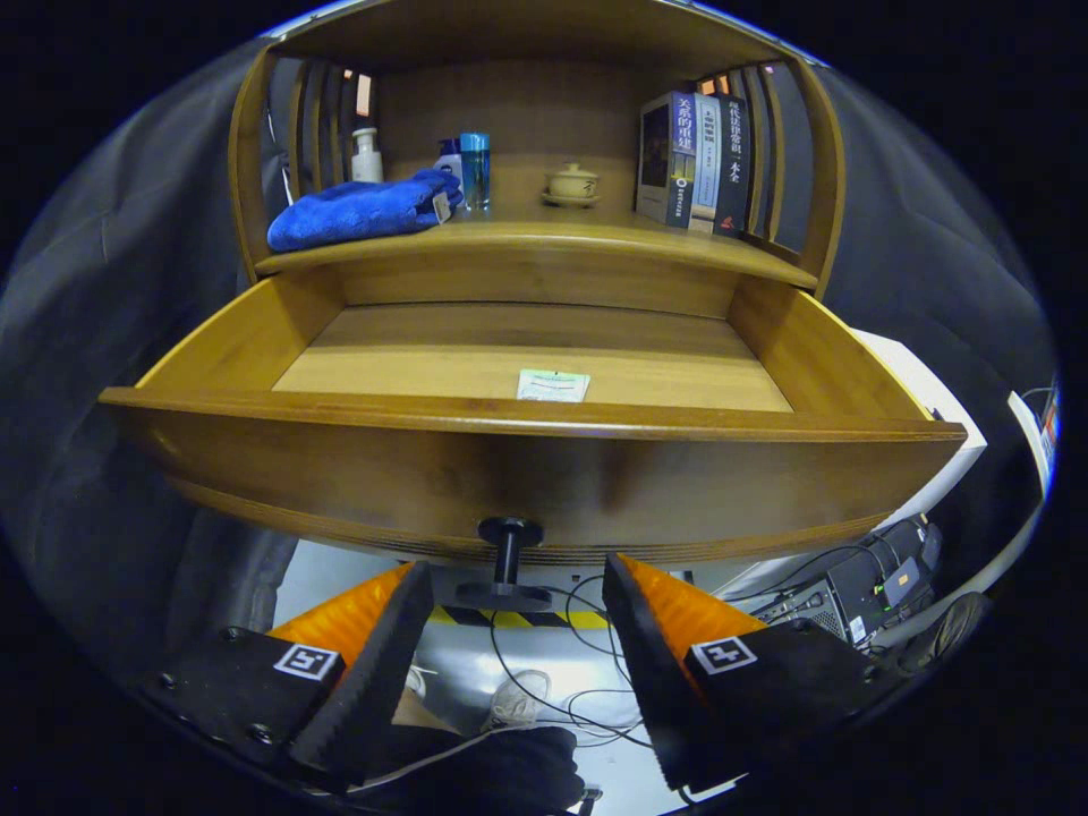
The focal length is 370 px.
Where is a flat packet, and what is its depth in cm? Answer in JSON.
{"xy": [553, 385], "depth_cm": 28.5}
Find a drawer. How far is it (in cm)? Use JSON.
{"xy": [530, 425], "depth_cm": 11.0}
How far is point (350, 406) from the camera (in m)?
0.116
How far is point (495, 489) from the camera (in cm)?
13.7
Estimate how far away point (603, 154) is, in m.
0.425
